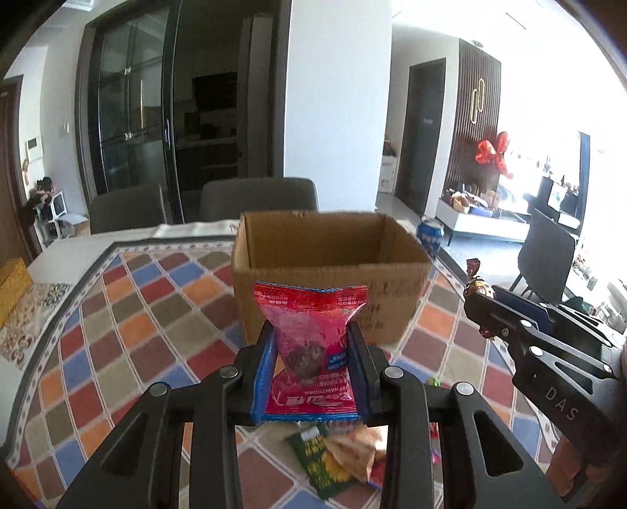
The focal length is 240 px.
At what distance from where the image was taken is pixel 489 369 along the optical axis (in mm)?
287

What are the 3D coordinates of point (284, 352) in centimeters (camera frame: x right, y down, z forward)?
(-1.2, 4.0, 10.6)

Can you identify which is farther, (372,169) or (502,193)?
(502,193)

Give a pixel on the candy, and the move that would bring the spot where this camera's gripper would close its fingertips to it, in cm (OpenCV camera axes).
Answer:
[476, 284], offset (11.5, -2.2, 0.8)

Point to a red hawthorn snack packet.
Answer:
(310, 333)

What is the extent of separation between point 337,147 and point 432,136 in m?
2.039

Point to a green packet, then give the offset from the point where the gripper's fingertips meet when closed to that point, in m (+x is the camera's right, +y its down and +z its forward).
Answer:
(319, 462), offset (0.010, 0.170, 0.060)

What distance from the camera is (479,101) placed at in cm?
158.0

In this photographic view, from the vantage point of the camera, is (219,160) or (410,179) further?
(410,179)

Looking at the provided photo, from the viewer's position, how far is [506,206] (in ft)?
7.417

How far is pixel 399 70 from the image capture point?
258.1 centimetres

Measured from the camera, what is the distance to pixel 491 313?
0.112 m

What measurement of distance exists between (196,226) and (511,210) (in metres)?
3.554

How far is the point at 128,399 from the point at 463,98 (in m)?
2.984

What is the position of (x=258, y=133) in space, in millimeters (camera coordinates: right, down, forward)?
(-331, -849, 1350)

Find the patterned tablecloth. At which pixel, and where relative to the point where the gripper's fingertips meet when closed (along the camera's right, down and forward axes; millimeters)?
[118,313], offset (-368, 56, 216)

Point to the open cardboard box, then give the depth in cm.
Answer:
(390, 302), 28.3 cm

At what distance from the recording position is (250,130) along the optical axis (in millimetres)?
1357

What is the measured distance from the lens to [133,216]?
0.700m

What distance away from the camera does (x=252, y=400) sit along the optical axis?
0.066 meters

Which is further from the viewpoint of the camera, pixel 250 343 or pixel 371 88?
pixel 371 88

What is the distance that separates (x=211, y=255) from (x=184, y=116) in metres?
3.413
